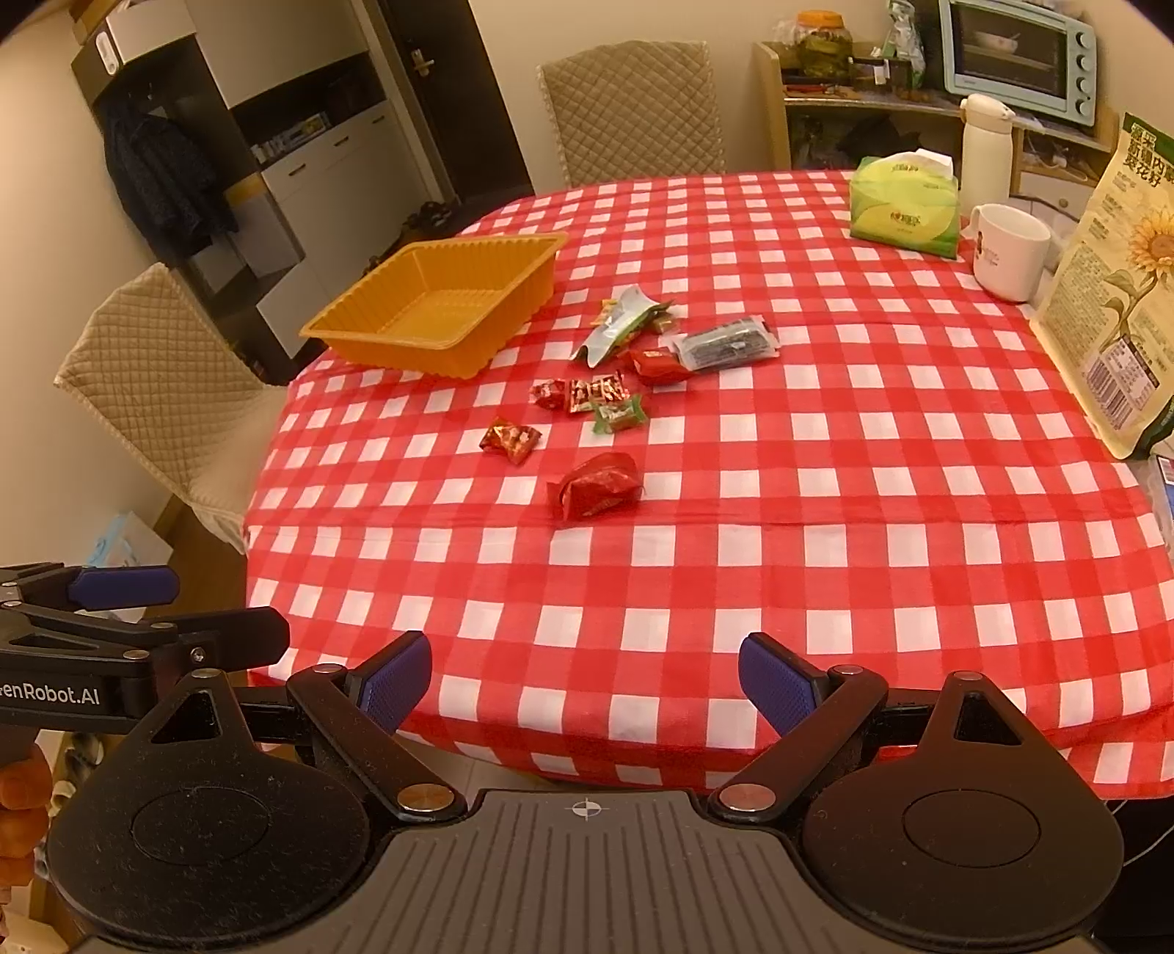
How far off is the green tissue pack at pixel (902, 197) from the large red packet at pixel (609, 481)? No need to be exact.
Just about 19 inches.
